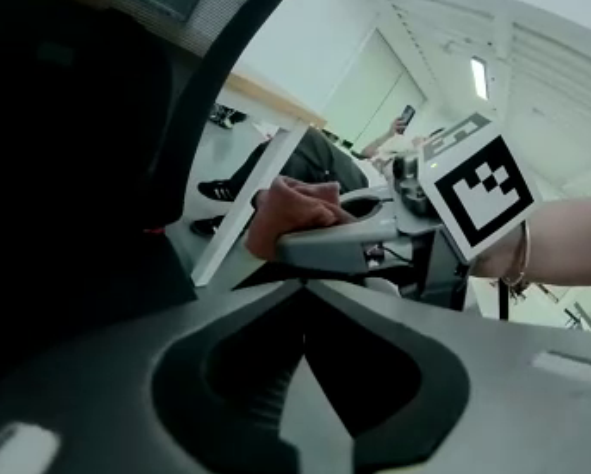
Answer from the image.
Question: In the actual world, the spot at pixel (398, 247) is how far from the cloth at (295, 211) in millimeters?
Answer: 82

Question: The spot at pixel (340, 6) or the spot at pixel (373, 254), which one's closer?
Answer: spot at pixel (373, 254)

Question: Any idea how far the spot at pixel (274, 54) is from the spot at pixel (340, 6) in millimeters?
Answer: 1107

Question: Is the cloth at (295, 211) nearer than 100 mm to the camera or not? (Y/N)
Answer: N.

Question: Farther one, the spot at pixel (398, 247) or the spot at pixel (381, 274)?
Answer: spot at pixel (381, 274)

